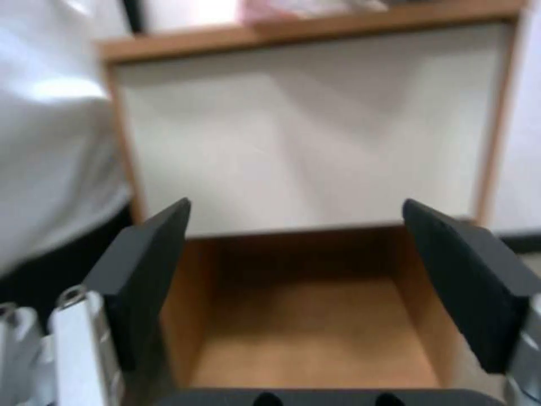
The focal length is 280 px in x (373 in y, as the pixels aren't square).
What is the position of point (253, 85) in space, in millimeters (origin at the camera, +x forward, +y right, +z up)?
(252, -17, 81)

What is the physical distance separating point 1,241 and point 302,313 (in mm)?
416

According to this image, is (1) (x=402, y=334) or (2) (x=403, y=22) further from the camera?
(1) (x=402, y=334)

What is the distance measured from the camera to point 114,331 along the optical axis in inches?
3.07

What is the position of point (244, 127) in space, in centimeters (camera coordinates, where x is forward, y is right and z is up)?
(26.6, -2.6, 5.5)

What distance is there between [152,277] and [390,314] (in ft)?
1.576

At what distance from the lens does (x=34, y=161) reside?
0.820ft

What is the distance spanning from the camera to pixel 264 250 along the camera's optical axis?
64.9 cm

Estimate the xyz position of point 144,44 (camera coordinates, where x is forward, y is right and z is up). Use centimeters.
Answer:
(23.5, -10.9, 10.2)

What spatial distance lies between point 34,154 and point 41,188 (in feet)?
0.078

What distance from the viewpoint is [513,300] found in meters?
0.071

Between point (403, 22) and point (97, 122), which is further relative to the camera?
point (97, 122)

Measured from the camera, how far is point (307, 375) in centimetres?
42.0

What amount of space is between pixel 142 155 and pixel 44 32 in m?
0.134

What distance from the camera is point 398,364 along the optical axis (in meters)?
0.418

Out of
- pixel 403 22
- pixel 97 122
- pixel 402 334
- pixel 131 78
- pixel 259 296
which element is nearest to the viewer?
pixel 403 22

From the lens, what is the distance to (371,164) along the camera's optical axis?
27.1cm

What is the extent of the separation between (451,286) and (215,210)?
0.239 meters

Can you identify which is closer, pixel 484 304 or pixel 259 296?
pixel 484 304

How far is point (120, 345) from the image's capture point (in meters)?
0.080

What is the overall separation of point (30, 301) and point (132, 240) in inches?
10.38

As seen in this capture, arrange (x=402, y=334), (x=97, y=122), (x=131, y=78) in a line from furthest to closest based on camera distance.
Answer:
(x=402, y=334)
(x=97, y=122)
(x=131, y=78)

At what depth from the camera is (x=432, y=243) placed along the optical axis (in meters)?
0.105
